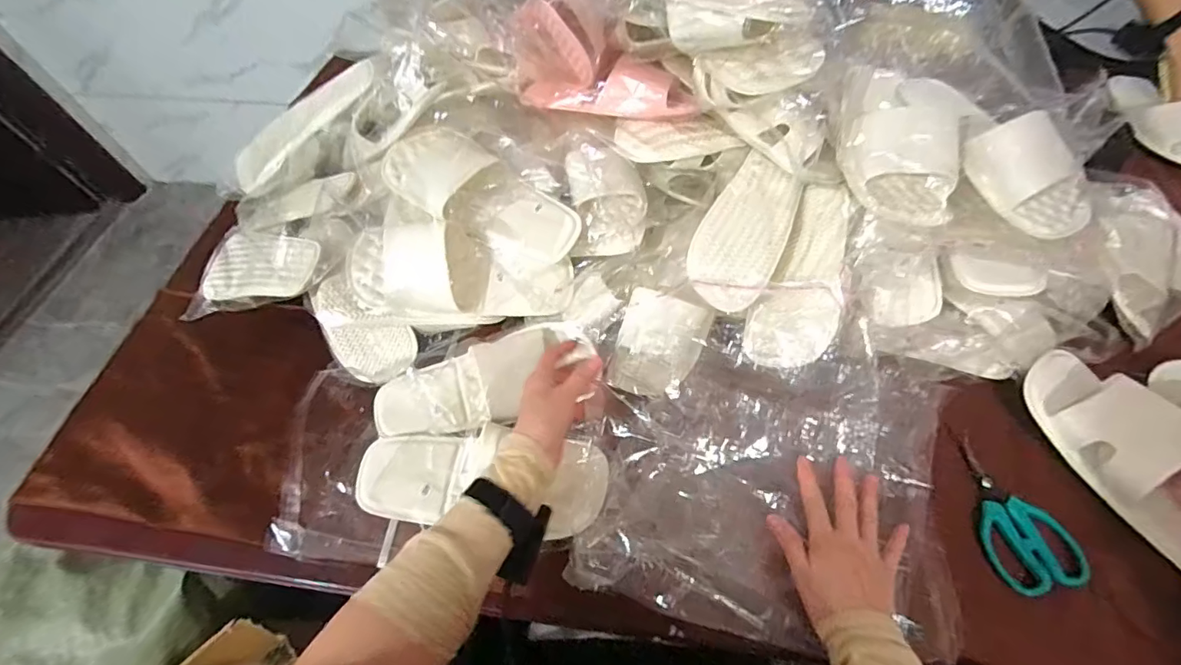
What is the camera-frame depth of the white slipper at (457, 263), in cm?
61.0
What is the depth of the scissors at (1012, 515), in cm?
51.3
